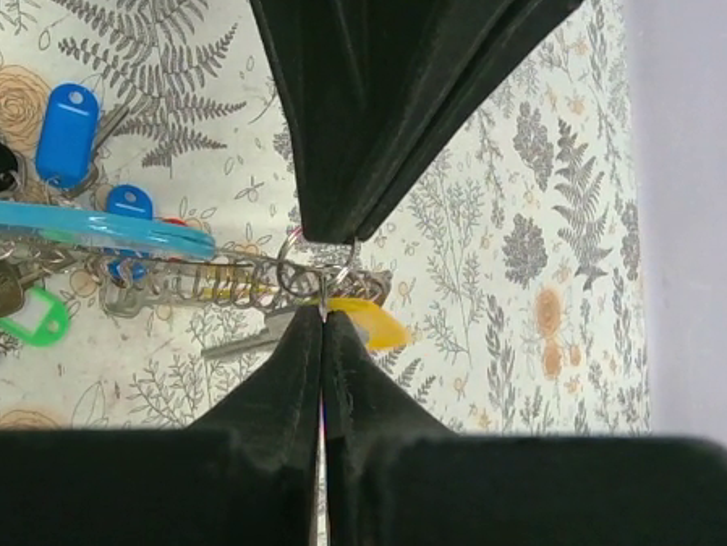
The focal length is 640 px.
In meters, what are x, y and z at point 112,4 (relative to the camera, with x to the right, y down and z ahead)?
(-0.118, -0.127, 0.285)

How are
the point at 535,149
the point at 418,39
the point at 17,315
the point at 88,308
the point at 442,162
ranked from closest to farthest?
the point at 418,39
the point at 17,315
the point at 88,308
the point at 442,162
the point at 535,149

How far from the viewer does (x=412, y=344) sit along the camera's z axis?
424 millimetres

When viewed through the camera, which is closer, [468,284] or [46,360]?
[46,360]

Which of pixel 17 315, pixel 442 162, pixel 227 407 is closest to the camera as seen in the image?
pixel 227 407

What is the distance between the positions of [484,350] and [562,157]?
7.74 inches

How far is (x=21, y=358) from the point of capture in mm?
259

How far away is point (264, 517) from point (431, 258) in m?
0.394

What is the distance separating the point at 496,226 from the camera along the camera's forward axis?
1.605 feet

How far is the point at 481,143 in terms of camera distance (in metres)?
0.480

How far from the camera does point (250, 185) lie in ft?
1.107

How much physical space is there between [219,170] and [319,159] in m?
0.192

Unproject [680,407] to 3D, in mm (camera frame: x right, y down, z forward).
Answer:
(326, 138, 675)

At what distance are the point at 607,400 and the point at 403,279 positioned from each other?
0.296m

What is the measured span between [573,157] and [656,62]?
0.599 feet

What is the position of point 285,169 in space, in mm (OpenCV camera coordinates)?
(-44, -59, 354)

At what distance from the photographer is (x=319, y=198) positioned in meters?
0.148

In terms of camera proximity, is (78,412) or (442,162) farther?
(442,162)

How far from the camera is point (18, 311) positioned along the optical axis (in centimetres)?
25.6

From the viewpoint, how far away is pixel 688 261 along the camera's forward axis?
655 millimetres

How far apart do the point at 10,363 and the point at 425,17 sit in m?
0.227

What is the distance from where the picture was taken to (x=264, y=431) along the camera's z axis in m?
0.077

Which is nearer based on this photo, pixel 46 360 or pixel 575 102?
pixel 46 360
